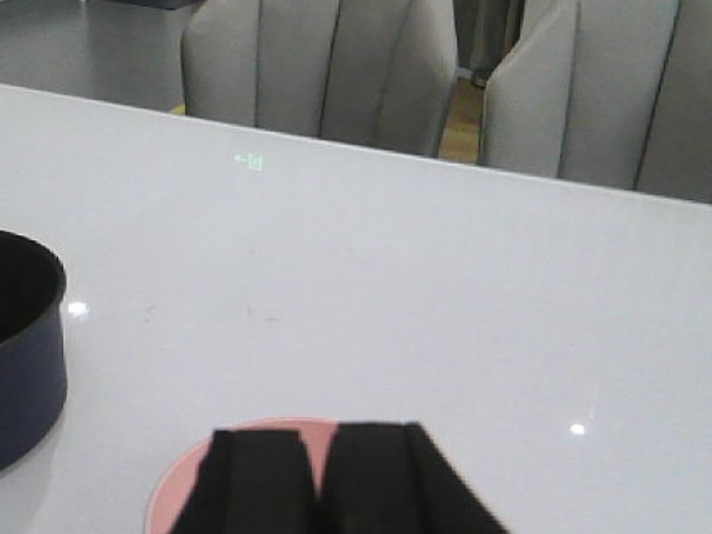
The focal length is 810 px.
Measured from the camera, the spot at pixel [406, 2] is 1.196 m away.
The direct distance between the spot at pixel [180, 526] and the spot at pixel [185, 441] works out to 0.413 m.
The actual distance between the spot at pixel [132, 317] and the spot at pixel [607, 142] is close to 0.791 m.
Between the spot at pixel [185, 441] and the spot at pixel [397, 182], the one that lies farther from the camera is the spot at pixel [397, 182].
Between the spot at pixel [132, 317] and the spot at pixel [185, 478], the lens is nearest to the spot at pixel [185, 478].
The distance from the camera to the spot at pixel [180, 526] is 0.089 m.
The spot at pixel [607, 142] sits 1.162 m from the camera.
